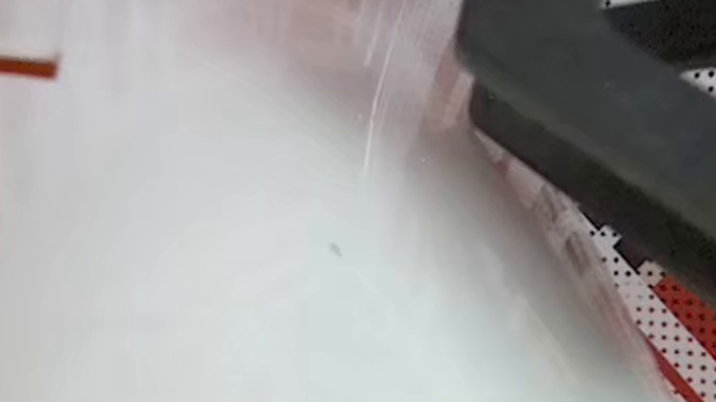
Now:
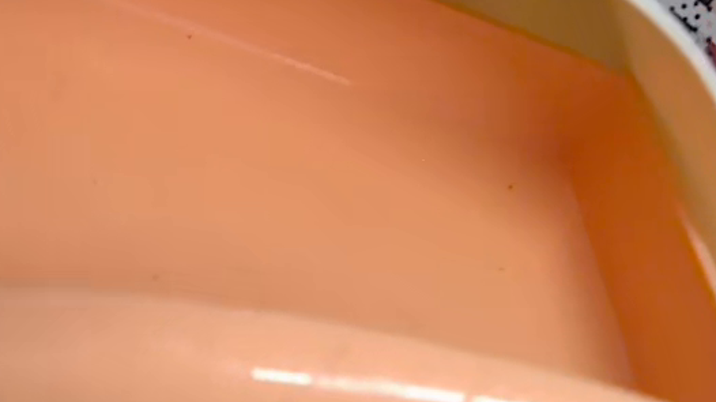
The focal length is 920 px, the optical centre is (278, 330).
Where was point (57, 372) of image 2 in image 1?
moved
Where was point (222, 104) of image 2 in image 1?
out of view
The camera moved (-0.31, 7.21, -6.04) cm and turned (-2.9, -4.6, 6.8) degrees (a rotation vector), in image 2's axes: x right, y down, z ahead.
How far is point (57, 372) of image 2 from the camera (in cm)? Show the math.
In image 1: it moved, so can't triangulate
Estimated depth: about 7.4 cm
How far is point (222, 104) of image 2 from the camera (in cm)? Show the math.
In image 1: out of view, so can't triangulate
Estimated depth: about 20.0 cm
